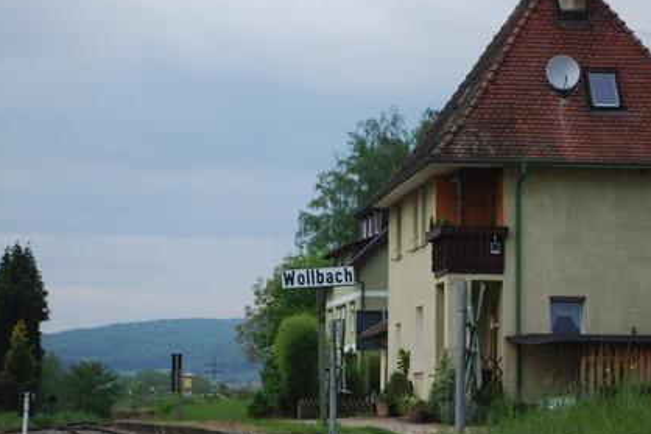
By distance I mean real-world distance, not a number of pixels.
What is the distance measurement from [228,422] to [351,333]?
22.5 meters

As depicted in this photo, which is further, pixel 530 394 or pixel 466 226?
pixel 466 226

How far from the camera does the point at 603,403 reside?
1544cm

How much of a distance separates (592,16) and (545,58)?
6.75ft

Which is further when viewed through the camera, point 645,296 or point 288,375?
point 288,375

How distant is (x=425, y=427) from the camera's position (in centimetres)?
3435

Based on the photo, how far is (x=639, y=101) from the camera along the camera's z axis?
126 feet

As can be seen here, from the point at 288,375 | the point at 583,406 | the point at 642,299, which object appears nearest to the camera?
the point at 583,406

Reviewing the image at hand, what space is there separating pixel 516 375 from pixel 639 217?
193 inches

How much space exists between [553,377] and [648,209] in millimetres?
4956

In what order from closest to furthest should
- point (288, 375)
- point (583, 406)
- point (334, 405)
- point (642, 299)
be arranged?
point (583, 406) < point (334, 405) < point (642, 299) < point (288, 375)

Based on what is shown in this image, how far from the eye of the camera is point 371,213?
236ft

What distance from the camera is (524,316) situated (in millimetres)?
37498

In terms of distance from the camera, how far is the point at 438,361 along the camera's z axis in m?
37.9

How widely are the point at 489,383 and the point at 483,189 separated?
5051 mm

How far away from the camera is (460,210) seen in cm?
3887

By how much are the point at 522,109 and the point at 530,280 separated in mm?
4167

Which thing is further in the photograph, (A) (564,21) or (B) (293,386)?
(B) (293,386)

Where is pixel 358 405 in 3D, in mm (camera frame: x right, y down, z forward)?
(1021, 5745, 47551)

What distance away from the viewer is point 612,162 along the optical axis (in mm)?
36846

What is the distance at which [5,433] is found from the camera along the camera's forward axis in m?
48.6

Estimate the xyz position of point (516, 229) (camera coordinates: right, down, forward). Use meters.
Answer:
(4.59, 0.30, 37.59)

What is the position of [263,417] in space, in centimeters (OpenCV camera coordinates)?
(-204, 665, 5164)
